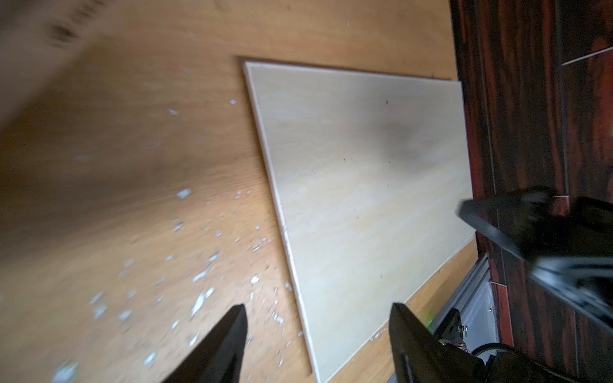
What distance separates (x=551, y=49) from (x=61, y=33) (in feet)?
2.113

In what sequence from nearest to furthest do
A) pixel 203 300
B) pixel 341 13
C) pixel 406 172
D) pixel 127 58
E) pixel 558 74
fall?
1. pixel 127 58
2. pixel 203 300
3. pixel 341 13
4. pixel 406 172
5. pixel 558 74

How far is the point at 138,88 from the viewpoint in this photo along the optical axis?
146 millimetres

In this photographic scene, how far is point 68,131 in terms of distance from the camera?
0.416ft

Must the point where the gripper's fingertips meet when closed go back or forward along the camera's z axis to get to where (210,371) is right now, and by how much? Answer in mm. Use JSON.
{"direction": "back", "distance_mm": 32}

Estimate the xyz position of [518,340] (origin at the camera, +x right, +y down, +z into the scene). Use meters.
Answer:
(0.531, 0.355, 0.554)

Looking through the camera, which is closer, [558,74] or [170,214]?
[170,214]

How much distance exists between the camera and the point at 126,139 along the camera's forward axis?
5.60 inches

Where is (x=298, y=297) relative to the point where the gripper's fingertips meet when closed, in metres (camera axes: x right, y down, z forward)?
(-0.016, 0.049, 0.125)

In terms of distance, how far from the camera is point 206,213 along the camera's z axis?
6.76 inches

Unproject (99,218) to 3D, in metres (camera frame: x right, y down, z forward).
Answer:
(-0.135, 0.014, 0.135)

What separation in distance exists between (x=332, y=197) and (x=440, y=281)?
31.7 centimetres

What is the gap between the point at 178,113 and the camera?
160 mm

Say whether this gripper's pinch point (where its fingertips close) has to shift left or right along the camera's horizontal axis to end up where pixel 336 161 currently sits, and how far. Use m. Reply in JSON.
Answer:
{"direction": "right", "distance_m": 0.027}

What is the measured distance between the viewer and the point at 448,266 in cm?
43.1

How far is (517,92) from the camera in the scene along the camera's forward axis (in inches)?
16.88

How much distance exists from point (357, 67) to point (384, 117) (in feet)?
0.239

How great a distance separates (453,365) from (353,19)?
33.0 centimetres

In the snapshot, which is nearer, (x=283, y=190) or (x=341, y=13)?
(x=283, y=190)

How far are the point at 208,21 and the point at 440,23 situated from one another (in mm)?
463

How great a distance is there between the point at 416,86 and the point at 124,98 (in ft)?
1.262

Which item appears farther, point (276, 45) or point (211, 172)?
point (276, 45)

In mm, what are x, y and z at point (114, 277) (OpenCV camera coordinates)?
(-129, 51, 139)

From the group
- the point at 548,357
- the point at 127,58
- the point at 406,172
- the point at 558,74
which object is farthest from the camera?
the point at 548,357

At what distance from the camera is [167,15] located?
15.6cm

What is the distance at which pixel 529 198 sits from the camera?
0.192 m

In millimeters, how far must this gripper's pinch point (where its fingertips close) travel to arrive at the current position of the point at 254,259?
113
